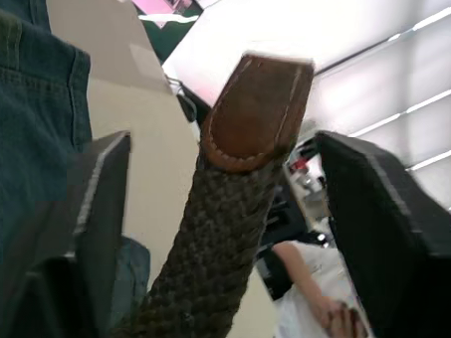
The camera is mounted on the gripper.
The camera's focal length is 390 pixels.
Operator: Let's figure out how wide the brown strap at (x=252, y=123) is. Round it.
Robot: Approximately 2 cm
